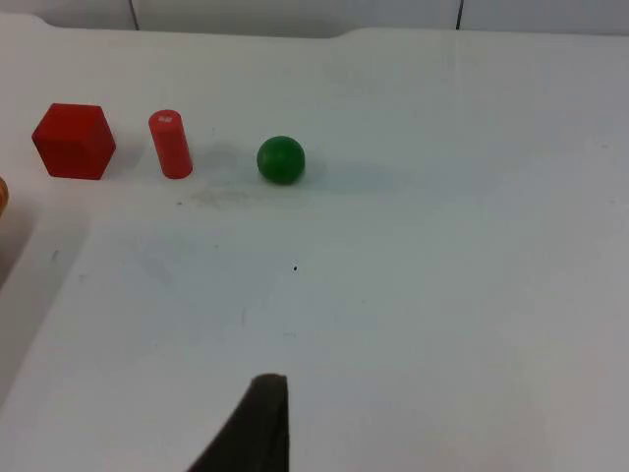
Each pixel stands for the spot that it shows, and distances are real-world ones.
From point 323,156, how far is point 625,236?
0.275m

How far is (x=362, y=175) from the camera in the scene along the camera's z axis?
565 millimetres

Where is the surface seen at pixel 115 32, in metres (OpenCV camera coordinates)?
(-0.240, -0.268, 0.734)

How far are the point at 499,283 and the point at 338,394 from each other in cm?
16.3

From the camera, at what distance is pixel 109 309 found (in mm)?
470

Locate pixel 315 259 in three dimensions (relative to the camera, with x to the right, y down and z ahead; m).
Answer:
(0.002, 0.005, 0.500)

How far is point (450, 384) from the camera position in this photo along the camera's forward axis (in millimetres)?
423

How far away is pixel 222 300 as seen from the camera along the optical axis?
0.474 metres

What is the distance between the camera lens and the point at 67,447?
0.399 meters

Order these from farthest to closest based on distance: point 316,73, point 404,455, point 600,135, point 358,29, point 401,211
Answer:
point 358,29, point 316,73, point 600,135, point 401,211, point 404,455

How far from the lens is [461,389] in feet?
1.379

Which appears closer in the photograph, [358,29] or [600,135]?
[600,135]

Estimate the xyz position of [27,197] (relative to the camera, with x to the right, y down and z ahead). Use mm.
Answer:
(-262, -51, 553)

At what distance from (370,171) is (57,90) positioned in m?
0.359

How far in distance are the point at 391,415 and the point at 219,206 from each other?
0.245 m

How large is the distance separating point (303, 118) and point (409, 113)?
0.111 meters

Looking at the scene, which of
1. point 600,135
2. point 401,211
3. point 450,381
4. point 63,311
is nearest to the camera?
point 450,381

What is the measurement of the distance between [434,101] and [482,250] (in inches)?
8.19

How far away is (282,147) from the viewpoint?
0.533 metres

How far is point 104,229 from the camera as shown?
52.5cm

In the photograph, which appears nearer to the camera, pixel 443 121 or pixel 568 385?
pixel 568 385

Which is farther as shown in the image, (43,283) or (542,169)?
(542,169)

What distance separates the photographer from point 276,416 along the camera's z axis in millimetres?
95
